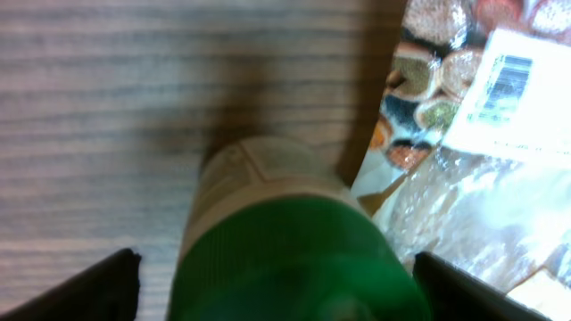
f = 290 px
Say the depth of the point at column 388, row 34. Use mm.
130
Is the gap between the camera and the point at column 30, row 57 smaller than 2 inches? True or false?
false
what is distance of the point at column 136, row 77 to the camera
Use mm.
117
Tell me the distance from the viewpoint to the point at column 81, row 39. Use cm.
10.9
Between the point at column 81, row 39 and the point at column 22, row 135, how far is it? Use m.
0.047
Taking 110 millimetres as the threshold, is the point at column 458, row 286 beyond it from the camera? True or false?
false
